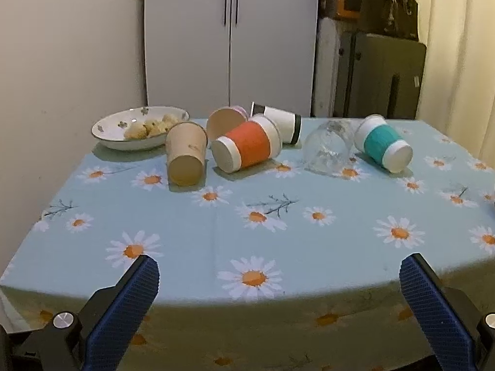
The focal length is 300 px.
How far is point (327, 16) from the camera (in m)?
1.532
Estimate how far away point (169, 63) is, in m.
1.584
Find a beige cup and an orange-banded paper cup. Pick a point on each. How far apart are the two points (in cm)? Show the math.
Beige cup: pixel (186, 141), depth ≈ 41.1 cm
Orange-banded paper cup: pixel (251, 143), depth ≈ 44.1 cm
Gap across the image ≈ 9.0 cm
Depth gap = 44.1 - 41.1 = 3.0 cm
Straight-line distance = sqrt(gap across the image^2 + depth gap^2) = sqrt(9.0^2 + 3.0^2) = 9.5 cm
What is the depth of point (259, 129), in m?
0.454
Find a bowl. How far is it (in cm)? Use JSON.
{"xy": [109, 130], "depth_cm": 55.4}
